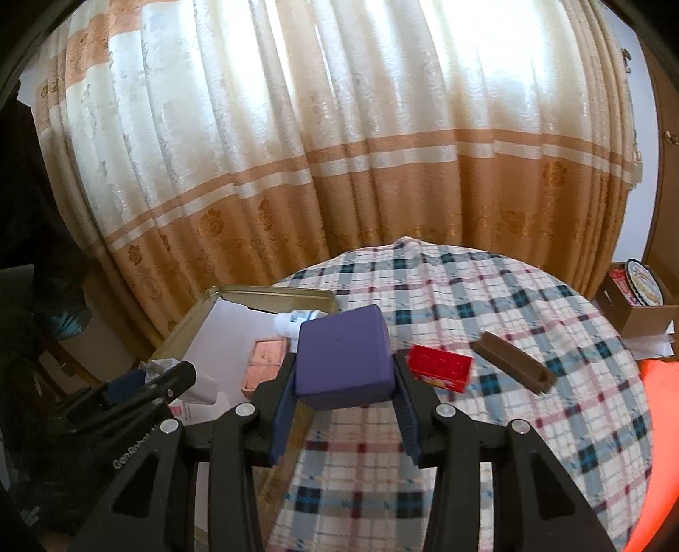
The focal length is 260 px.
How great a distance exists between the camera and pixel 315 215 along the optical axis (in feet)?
1.92

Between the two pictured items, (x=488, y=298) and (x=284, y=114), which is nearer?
(x=488, y=298)

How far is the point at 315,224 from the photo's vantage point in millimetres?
599

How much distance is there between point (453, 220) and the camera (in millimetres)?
512

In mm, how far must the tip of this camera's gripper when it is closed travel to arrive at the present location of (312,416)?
133

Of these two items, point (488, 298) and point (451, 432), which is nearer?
point (451, 432)

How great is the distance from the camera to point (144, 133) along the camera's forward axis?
46.4cm

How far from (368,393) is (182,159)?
27.96 inches

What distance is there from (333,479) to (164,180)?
0.79m

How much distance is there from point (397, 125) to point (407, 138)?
0.105 ft

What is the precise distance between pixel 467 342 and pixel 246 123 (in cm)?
61.9

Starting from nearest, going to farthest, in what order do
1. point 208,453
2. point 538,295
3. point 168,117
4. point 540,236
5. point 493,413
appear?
point 208,453 < point 493,413 < point 538,295 < point 168,117 < point 540,236

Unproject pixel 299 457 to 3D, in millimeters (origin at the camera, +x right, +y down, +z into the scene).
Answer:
(-38, 147, 198)

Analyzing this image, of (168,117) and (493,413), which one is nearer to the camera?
(493,413)

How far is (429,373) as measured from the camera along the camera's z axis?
221 mm

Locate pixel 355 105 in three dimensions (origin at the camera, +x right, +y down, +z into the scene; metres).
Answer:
(0.027, -0.374, 0.424)

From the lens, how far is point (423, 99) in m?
0.38

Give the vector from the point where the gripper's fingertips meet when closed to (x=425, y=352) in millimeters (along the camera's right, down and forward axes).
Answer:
(80, 22, 112)

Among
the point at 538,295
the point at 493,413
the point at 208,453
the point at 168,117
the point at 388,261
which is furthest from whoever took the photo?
the point at 168,117

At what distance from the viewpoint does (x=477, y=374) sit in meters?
0.23

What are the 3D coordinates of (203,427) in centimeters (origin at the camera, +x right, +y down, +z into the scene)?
(-4.7, 4.6, 7.1)

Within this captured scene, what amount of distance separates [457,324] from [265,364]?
22.1 centimetres

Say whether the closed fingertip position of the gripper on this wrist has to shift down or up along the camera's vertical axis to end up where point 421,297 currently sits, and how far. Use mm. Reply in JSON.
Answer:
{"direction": "up", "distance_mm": 30}

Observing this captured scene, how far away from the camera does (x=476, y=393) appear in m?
0.21

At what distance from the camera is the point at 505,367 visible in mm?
216

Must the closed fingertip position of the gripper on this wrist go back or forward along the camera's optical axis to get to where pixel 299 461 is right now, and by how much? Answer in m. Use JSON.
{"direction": "forward", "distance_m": 0.066}

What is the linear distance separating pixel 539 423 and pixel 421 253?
29.4 centimetres
